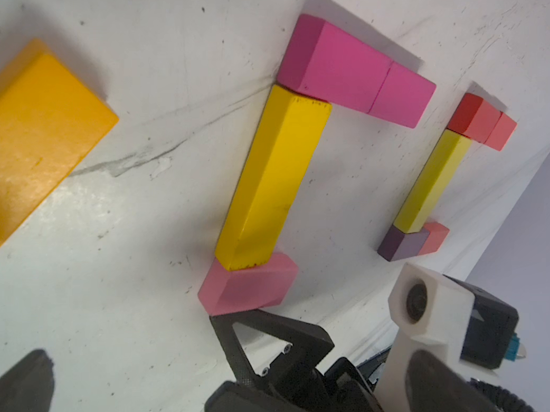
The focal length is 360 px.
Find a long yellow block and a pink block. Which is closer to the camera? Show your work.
Long yellow block: pixel (275, 178), depth ≈ 17.0 cm
Pink block: pixel (247, 285), depth ≈ 19.7 cm
Compare the depths: 17.0 < 19.7
Closer to the camera: long yellow block
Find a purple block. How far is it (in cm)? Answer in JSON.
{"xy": [401, 246], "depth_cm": 31.8}
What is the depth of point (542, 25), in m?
0.307
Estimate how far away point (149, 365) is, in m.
0.203
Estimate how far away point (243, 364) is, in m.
0.217
